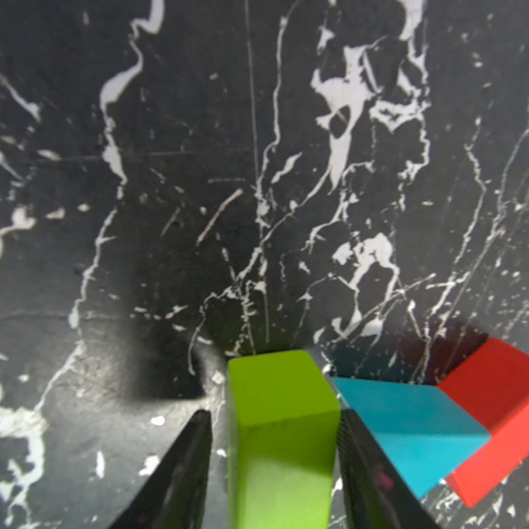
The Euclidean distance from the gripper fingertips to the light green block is 0.7 in.
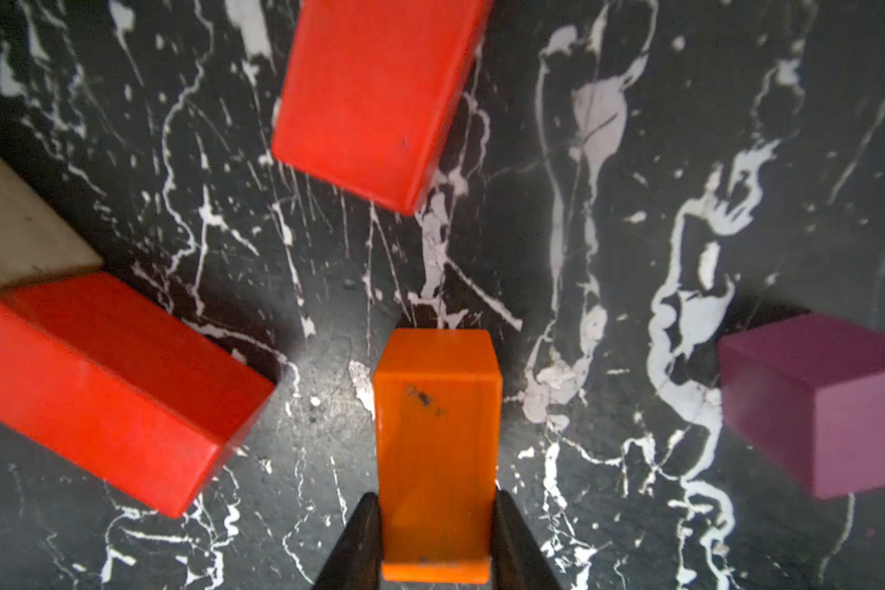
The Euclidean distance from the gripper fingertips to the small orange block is 1.2 in.
